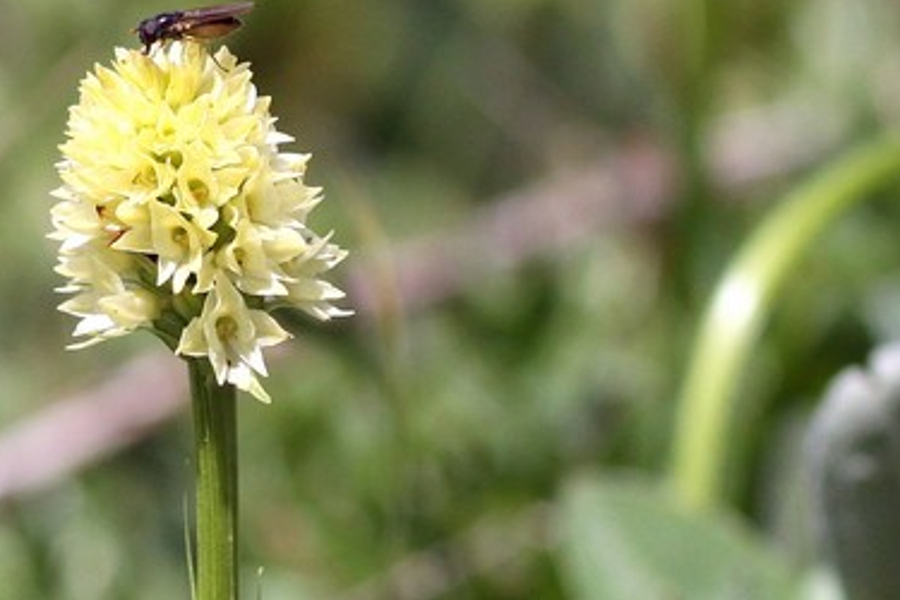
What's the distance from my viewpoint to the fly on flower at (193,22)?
Roughly 19 cm.
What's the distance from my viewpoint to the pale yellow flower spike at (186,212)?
Roughly 19 cm.
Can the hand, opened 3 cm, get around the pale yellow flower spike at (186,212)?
yes
